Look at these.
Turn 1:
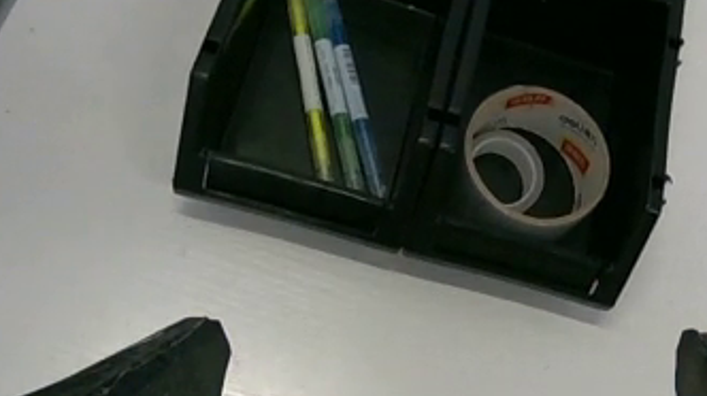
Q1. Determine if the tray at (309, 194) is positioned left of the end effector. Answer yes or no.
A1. Yes

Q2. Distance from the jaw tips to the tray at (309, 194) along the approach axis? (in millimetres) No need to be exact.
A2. 210 millimetres

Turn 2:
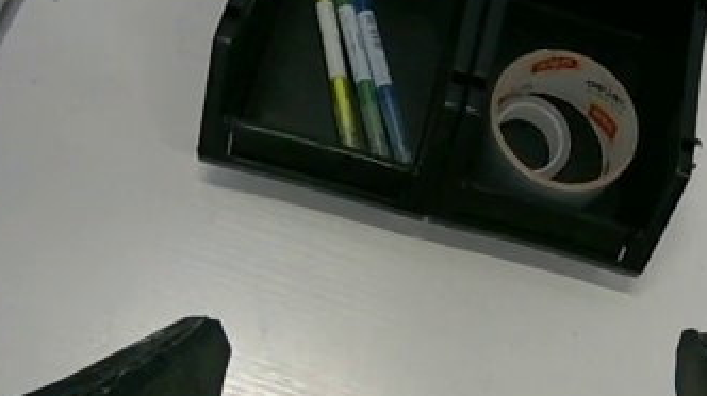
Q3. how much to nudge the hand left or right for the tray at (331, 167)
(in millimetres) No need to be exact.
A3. 71 millimetres left

